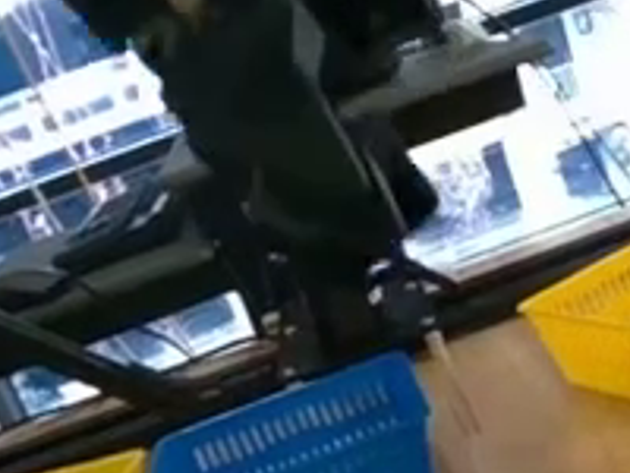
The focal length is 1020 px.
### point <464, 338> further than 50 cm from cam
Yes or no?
Yes

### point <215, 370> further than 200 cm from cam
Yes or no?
No

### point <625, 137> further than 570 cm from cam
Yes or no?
No

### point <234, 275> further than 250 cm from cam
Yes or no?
No

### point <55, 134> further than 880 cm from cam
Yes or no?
No

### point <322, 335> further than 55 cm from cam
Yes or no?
Yes

